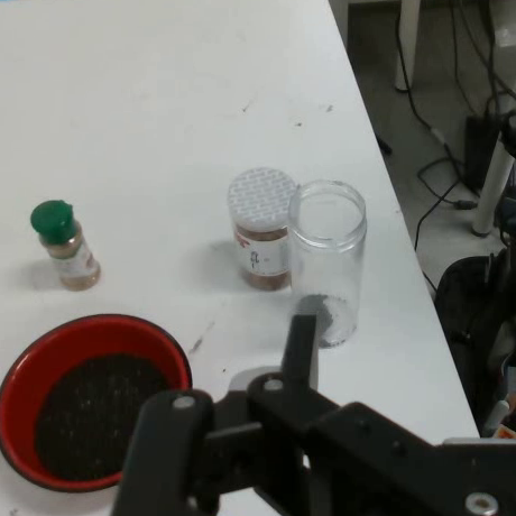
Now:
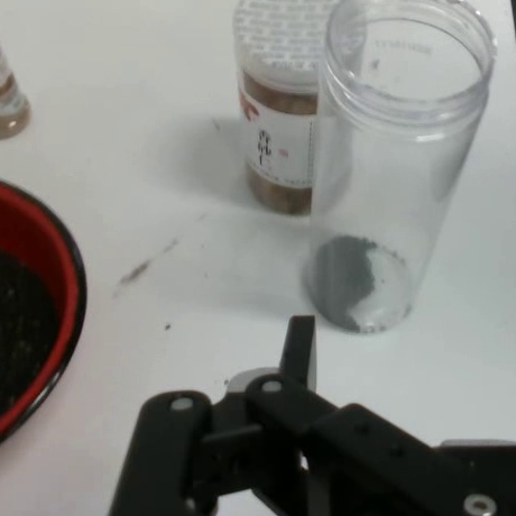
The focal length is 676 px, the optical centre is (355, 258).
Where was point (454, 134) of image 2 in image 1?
[356, 243]
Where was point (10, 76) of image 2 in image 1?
[90, 251]
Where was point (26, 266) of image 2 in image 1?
[139, 356]
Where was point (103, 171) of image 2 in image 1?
[156, 291]
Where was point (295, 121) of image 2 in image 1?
[271, 243]
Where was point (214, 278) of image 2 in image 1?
[241, 337]
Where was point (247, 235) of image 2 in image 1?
[252, 308]
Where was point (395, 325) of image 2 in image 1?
[349, 338]
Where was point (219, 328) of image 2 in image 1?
[252, 364]
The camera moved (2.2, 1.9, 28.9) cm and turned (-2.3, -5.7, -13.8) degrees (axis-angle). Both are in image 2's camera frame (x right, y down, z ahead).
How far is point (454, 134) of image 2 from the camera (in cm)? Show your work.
Match in image 1: (356, 243)
Lens distortion: small
Without the rotation = (356, 243) rotated by (2.3, 5.7, 13.8) degrees = (430, 225)
Disparity in y = 225 - 134 = 91 px
Pixels from centre = 225 - 258 = -33 px
Depth = (focal length * move down - pixels from centre * move ahead) / disparity = (676 * 1.9 - (-33) * 28.9) / 91 = (1284.4 - (-953.7)) / 91 = 2238.1 / 91 = 24.6 cm
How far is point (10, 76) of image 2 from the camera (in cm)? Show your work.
Match in image 1: (90, 251)
Lens distortion: small
Without the rotation = (90, 251) rotated by (2.3, 5.7, 13.8) degrees = (176, 171)
Disparity in x = 176 - 10 = 166 px
Pixels from centre = 176 - 355 = -179 px
Depth = (focal length * move right - pixels from centre * move ahead) / disparity = (676 * 2.2 - (-179) * 28.9) / 166 = (1487.2 - (-5173.1)) / 166 = 6660.3 / 166 = 40.1 cm
